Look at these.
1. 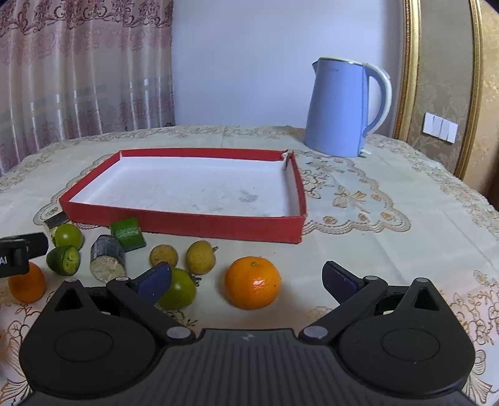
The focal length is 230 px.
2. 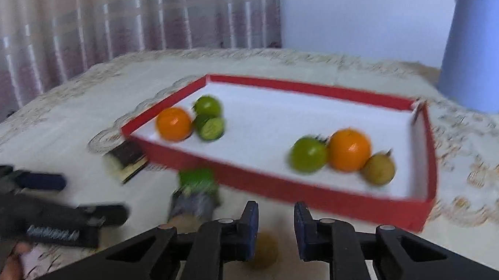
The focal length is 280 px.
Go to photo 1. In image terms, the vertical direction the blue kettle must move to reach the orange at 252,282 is down.
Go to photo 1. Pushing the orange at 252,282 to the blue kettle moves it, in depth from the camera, farther
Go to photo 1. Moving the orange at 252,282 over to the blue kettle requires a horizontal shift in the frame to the right.
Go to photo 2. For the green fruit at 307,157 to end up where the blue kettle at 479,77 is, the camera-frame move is 310 mm to the right, 121 mm up and 123 mm forward.
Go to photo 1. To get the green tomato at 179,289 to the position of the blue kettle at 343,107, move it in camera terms 252 mm to the right, 271 mm up and 287 mm forward.
